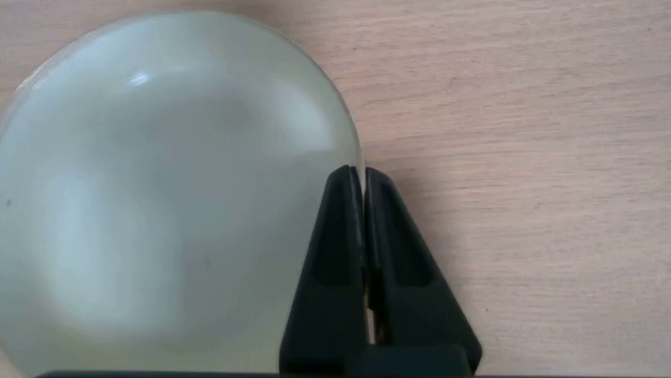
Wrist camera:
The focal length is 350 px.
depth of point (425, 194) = 0.137 metres
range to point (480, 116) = 0.144 metres
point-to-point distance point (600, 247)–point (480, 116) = 0.064 metres
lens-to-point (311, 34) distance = 0.164 metres
